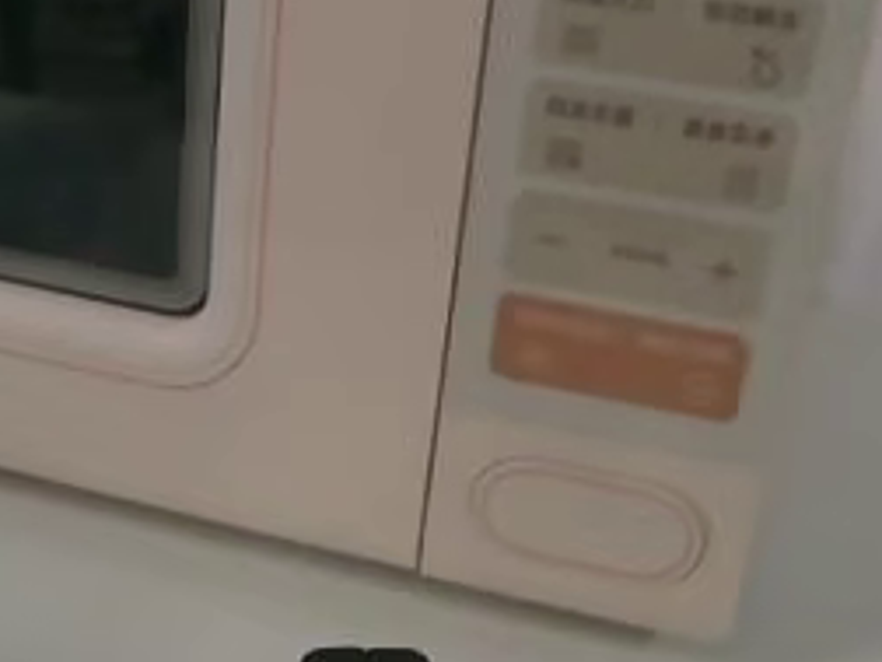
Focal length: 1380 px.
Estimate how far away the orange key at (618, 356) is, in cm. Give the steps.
True span ≈ 5.8 cm
Endpoints: (494, 333), (742, 380)
Span in the image = √((742 − 494)² + (380 − 333)²) = 252 px
Depth = focal length × true span ÷ span in the image = 1380 × 5.8 ÷ 252 = 31.8 cm
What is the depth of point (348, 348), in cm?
34.7
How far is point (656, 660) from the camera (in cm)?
36.0
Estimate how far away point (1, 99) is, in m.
0.358
